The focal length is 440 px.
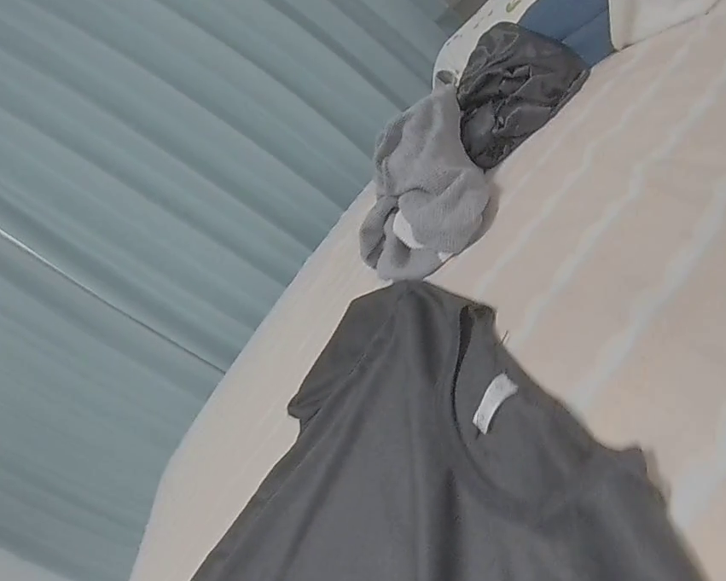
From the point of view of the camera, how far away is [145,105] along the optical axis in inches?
58.61

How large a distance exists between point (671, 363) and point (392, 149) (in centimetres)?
40.0

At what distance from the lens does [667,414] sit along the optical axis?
14.3cm

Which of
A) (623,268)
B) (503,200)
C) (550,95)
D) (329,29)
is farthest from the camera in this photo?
(329,29)

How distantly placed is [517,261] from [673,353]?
16.8 cm

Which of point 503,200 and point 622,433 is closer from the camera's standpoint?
point 622,433

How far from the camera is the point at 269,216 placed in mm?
1641

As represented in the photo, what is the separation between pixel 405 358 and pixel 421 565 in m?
0.175

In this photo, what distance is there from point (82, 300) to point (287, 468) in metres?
1.576

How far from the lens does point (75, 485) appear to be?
1790 mm

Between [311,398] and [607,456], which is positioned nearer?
[607,456]

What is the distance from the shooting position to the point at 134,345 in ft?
5.513

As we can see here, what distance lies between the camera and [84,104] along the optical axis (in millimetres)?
1451

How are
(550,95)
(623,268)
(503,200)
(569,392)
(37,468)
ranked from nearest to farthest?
(569,392) → (623,268) → (503,200) → (550,95) → (37,468)

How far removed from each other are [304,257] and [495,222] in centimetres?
133.8

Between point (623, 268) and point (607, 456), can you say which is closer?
point (607, 456)

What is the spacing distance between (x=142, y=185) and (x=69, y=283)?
1.531ft

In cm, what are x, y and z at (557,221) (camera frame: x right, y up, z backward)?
(14.0, 5.6, -31.3)

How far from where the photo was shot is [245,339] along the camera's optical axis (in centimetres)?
174.2

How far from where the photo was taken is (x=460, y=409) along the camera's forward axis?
0.843 feet

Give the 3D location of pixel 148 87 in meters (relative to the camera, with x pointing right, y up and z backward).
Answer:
(-0.732, 0.721, -1.475)

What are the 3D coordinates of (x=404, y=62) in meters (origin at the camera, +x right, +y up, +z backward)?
(0.128, 0.820, -1.572)

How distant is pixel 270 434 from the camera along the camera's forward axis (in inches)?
22.02
